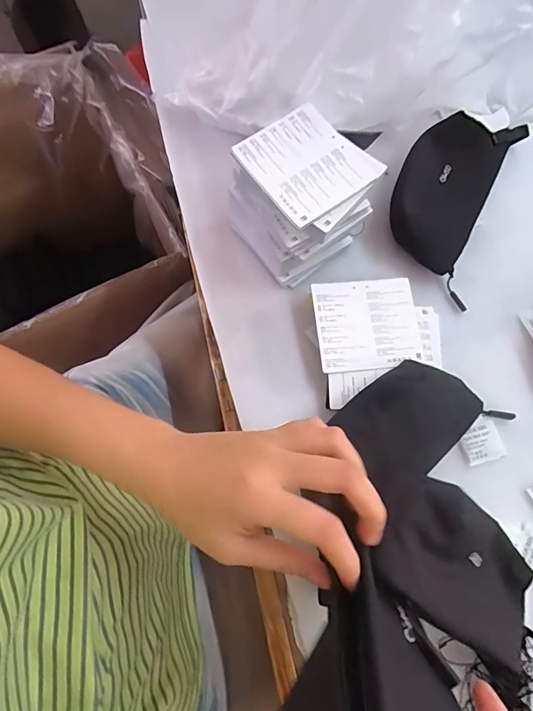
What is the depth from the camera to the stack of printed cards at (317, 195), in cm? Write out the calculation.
Edges: (248, 246), (364, 149)
True span parallel to the image plane ≈ 14.8 cm
Span in the image = sqrt((364 - 248)^2 + (246 - 149)^2) = 151 px
Focal length ≈ 430 px
Distance from the camera = focal length * true span / span in the image = 430 * 14.8 / 151 = 42.1 cm
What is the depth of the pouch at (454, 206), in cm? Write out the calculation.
Edges: (526, 124), (459, 309)
True span parallel to the image plane ≈ 21.1 cm
Span in the image = sqrt((526 - 459)^2 + (309 - 124)^2) = 197 px
Distance from the camera = focal length * true span / span in the image = 430 * 21.1 / 197 = 46.1 cm
